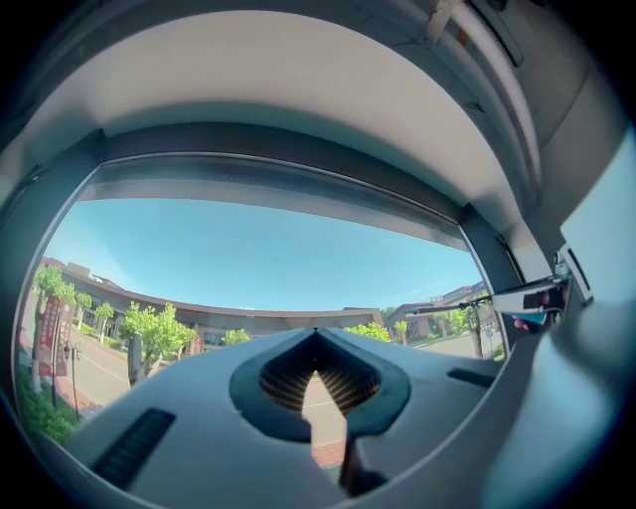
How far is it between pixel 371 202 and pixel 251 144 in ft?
1.44

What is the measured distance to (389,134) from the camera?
0.35 metres

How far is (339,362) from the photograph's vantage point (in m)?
0.08

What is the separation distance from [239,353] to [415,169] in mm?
665

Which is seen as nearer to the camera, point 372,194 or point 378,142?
point 378,142

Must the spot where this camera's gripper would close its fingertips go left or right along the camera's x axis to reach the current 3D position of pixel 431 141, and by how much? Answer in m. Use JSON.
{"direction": "right", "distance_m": 0.365}

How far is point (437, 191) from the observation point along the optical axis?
52.2 centimetres

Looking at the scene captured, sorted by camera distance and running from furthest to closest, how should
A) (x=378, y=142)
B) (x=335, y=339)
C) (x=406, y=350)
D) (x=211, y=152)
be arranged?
(x=378, y=142)
(x=211, y=152)
(x=335, y=339)
(x=406, y=350)

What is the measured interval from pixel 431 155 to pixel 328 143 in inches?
14.49

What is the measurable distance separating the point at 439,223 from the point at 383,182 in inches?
17.39

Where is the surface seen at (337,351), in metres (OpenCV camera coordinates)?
(0.012, 0.057, 0.078)

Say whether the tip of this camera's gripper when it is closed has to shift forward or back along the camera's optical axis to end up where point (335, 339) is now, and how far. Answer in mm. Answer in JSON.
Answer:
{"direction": "back", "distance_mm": 25}

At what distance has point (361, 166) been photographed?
1.373 feet

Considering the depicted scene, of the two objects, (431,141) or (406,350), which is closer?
(406,350)

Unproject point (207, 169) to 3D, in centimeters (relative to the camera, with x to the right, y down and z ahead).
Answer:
(-33.0, -25.7, 35.2)

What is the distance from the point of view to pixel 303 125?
33.0cm

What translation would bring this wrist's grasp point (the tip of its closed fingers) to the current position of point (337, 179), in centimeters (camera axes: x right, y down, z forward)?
(5.5, -28.7, 32.0)

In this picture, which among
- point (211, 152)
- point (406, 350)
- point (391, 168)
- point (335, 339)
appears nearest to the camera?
point (406, 350)

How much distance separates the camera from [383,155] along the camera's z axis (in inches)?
16.17

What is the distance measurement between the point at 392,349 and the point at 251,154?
0.47 m

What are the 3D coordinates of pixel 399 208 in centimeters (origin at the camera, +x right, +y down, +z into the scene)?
(33.7, -19.0, 54.6)

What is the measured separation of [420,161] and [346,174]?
0.957ft

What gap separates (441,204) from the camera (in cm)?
54.7

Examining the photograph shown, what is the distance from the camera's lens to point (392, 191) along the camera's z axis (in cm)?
47.2

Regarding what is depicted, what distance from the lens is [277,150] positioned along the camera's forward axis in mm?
350

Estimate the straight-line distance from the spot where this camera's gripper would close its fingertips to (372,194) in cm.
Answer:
49.2
